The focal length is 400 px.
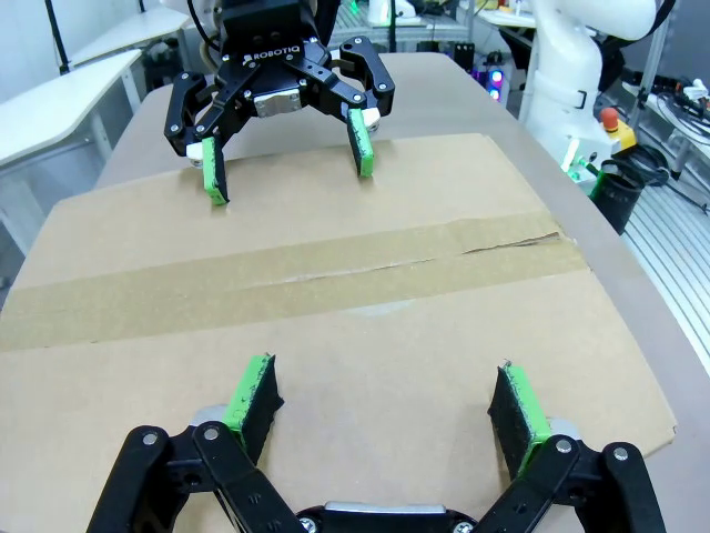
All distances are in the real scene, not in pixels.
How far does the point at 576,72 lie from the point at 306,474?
2.125ft

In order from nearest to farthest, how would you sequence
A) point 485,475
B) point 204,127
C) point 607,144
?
point 485,475 → point 204,127 → point 607,144

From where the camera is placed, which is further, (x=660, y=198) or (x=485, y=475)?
(x=660, y=198)

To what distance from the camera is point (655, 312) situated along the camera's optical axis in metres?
0.291

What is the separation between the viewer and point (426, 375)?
152 millimetres

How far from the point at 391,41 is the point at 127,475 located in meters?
1.587

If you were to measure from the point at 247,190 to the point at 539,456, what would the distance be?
21.7 centimetres

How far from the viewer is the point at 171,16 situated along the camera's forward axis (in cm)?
142.4

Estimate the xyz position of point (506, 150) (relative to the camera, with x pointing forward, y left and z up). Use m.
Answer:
(0.463, -0.188, 0.152)

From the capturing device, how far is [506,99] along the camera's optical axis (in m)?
1.943

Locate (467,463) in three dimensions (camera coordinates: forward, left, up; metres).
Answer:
(0.126, -0.039, -0.067)

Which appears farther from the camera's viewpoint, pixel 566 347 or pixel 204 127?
pixel 204 127

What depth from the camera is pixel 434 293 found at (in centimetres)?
18.0

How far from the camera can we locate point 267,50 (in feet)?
0.804

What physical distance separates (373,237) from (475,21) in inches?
64.75

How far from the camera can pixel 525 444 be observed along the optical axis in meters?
0.099

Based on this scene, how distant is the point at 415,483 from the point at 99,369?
5.76 inches

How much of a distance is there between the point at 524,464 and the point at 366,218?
0.499 feet

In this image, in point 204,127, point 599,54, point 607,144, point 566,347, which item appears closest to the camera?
point 566,347

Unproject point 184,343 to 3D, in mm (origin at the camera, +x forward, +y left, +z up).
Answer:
(168, 77, -32)

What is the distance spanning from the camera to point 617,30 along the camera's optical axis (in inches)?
16.02

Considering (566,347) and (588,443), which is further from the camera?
(566,347)

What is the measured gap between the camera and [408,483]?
0.124 meters
